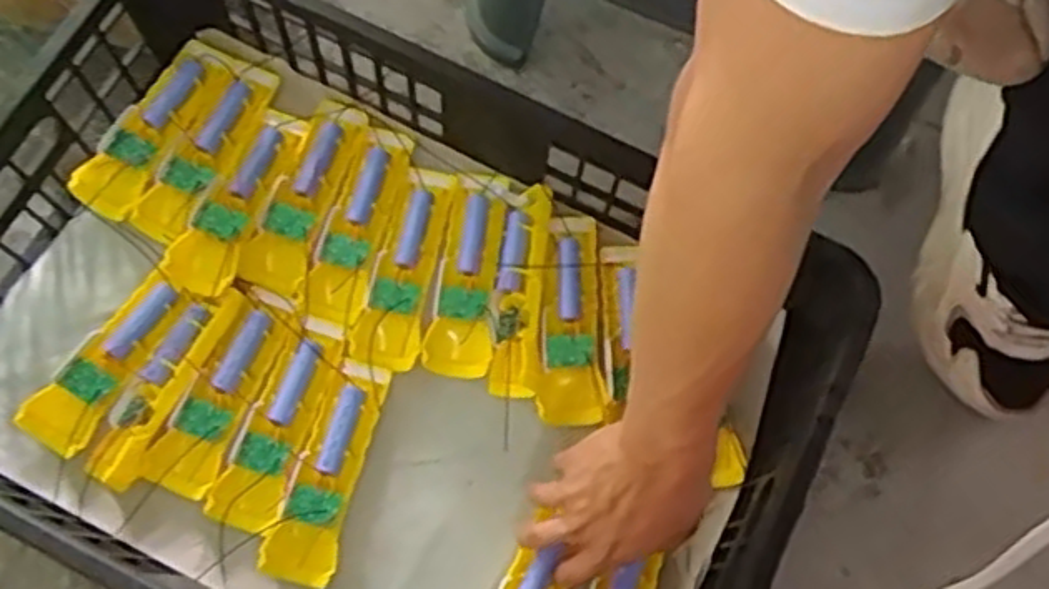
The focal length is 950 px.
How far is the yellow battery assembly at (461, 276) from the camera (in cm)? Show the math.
Edges: (483, 175), (453, 378)
Physical size ~ 15.9 cm
Size in pixels = sqrt((483 - 453)**2 + (378 - 175)**2) = 205 px
Distance = focal length * physical size / size in pixels = 950 * 15.9 / 205 = 73.7 cm
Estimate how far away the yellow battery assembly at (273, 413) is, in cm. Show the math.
Edges: (328, 334), (232, 527)
Physical size ~ 15.5 cm
Size in pixels = sqrt((328 - 232)**2 + (527 - 334)**2) = 216 px
Distance = focal length * physical size / size in pixels = 950 * 15.5 / 216 = 68.2 cm
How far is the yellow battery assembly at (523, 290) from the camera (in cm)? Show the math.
Edges: (530, 186), (509, 397)
Physical size ~ 16.2 cm
Size in pixels = sqrt((530 - 509)**2 + (397 - 186)**2) = 212 px
Distance = focal length * physical size / size in pixels = 950 * 16.2 / 212 = 72.6 cm
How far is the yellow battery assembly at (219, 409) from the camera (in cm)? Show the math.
Edges: (274, 295), (163, 488)
Physical size ~ 16.0 cm
Size in pixels = sqrt((274 - 163)**2 + (488 - 295)**2) = 223 px
Distance = focal length * physical size / size in pixels = 950 * 16.0 / 223 = 68.2 cm
